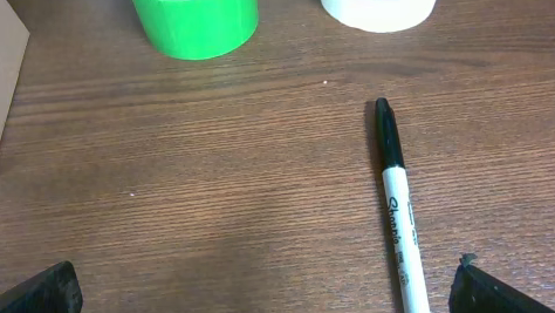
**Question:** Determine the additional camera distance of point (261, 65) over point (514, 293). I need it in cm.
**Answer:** 19 centimeters

